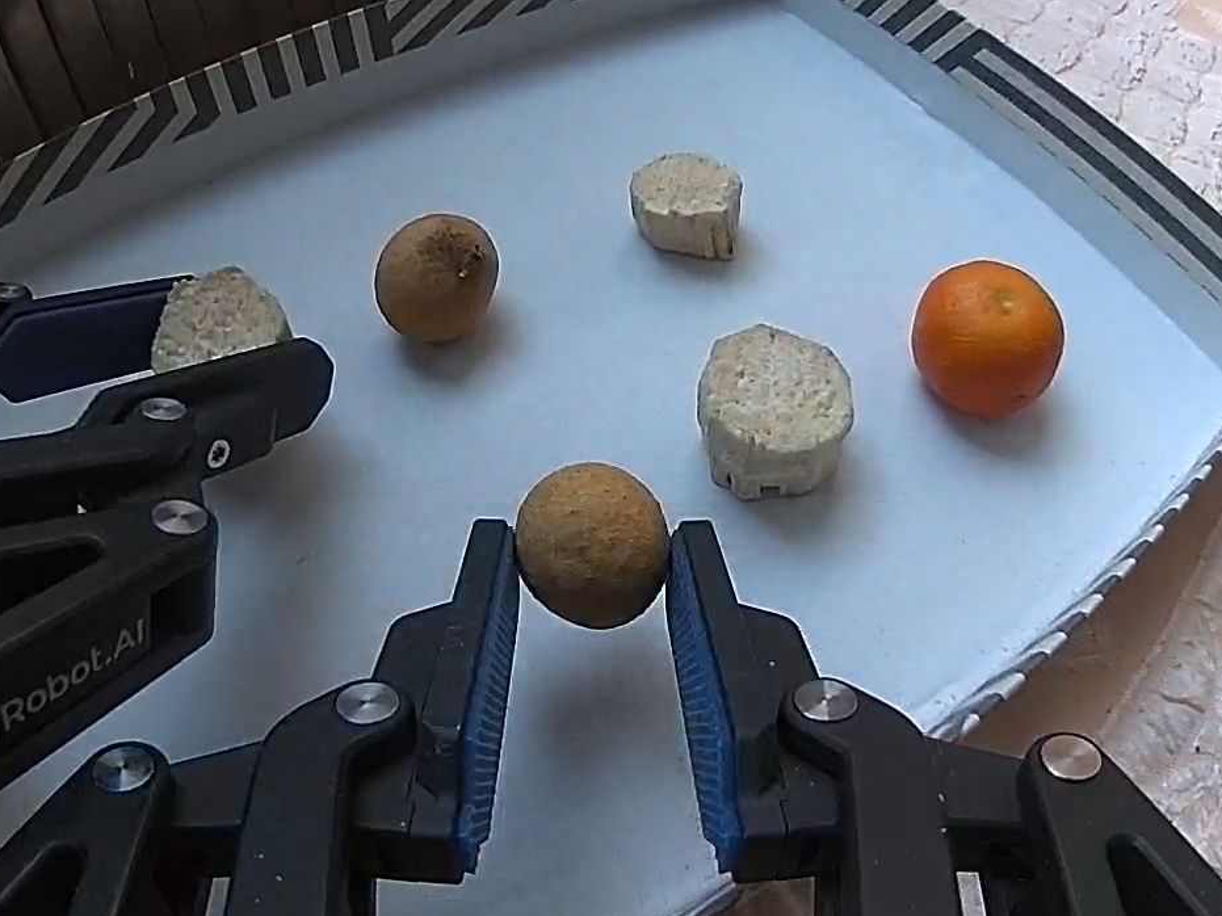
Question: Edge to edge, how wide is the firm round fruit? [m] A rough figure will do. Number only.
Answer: 0.02

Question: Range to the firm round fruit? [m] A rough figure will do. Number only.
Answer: 0.11

